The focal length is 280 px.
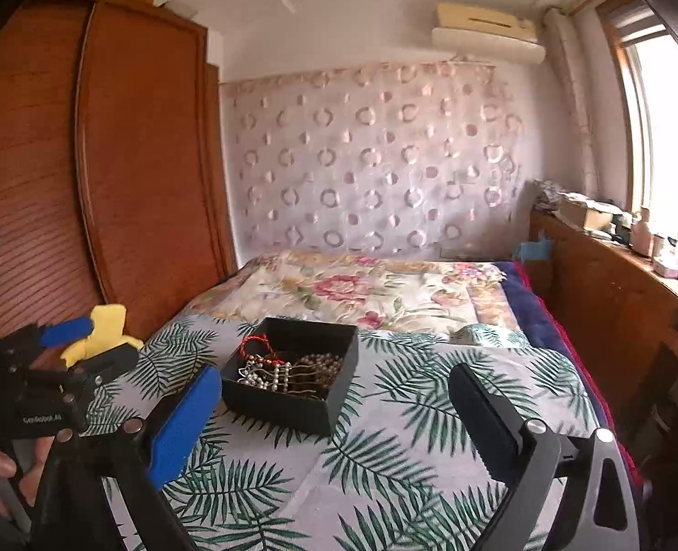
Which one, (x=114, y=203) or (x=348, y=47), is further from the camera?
(x=348, y=47)

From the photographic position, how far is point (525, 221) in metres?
1.803

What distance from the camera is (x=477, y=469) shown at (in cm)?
18.8

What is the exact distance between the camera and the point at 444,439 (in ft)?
0.752

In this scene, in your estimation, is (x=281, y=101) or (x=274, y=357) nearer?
(x=274, y=357)

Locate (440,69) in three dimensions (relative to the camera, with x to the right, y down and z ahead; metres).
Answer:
(0.740, -1.516, 1.547)

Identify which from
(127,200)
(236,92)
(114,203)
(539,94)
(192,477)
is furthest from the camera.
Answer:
(236,92)

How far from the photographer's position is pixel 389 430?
0.249 m

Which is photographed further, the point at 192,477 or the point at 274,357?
the point at 274,357

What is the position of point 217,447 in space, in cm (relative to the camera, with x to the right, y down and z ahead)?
(-12.6, 17.7, 23.2)

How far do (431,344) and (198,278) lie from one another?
1191mm

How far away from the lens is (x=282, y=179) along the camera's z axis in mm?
2129

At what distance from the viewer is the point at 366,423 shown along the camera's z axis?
0.261 meters

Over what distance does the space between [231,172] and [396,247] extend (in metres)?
1.519

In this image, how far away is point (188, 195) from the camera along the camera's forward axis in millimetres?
1135

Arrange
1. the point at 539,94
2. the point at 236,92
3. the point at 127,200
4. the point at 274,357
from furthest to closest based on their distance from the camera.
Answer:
1. the point at 236,92
2. the point at 539,94
3. the point at 127,200
4. the point at 274,357

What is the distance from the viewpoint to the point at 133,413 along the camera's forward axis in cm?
25.9

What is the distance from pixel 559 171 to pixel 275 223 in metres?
2.387

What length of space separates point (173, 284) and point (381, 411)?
3.654ft

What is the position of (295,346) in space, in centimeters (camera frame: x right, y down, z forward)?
(-5.7, 9.3, 36.1)

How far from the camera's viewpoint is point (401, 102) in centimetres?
172.7

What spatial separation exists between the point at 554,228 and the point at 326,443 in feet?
6.331

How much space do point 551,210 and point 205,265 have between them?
2225 mm
